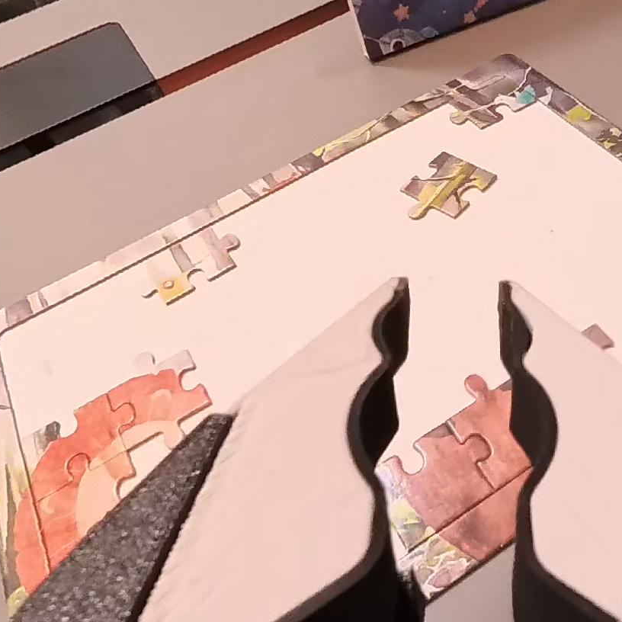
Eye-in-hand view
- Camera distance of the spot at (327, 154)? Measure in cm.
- About 32.0 centimetres.
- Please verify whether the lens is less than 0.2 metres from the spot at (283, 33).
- No.
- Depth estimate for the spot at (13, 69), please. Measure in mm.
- About 468 millimetres.
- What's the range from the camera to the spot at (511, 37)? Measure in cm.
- About 33.7 centimetres.
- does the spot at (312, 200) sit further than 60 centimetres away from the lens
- No.
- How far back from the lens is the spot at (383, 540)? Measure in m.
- About 0.073 metres.
